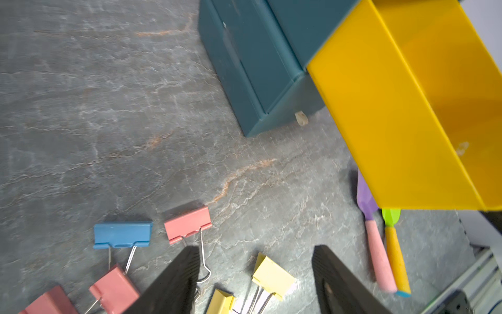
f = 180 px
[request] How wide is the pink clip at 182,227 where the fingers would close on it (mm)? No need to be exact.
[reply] Approximately 26 millimetres.
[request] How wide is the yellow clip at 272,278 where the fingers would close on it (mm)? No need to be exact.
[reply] Approximately 33 millimetres.
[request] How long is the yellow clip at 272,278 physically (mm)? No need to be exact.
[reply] Around 56 millimetres long.
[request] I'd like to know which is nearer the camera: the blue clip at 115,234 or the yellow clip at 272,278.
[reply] The blue clip is closer.
